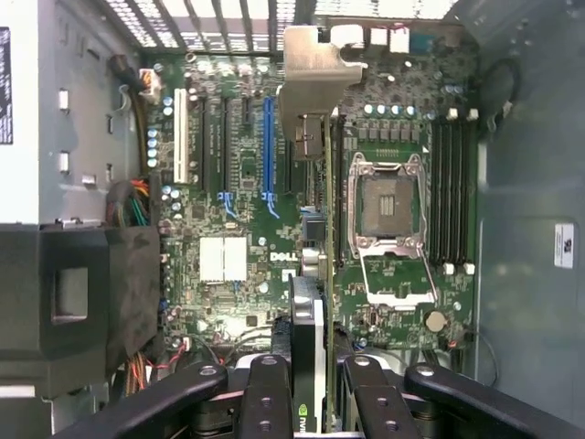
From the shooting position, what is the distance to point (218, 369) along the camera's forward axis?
99 mm

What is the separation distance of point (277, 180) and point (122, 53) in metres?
0.171

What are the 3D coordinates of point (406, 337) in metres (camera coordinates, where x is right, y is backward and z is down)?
(0.114, -0.357, 0.113)

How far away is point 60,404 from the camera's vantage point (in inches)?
8.76

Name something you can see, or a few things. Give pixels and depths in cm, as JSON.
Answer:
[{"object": "gpu", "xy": [308, 315], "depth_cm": 13.1}]

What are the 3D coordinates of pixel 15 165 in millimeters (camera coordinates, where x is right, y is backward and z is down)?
(-153, -196, -32)

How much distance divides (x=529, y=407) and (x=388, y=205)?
27.8 centimetres

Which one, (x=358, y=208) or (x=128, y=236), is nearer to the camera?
(x=128, y=236)

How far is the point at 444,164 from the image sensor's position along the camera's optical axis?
35.2 cm

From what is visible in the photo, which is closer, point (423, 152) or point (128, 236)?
point (128, 236)

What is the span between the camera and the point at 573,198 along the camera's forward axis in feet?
0.781

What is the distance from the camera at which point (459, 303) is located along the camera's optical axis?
0.358 metres

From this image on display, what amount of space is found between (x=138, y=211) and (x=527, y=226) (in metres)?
0.321

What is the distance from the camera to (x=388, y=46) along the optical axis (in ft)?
1.061

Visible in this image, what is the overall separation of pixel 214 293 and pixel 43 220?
6.80 inches

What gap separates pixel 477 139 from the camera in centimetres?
35.3

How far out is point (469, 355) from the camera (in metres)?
0.362
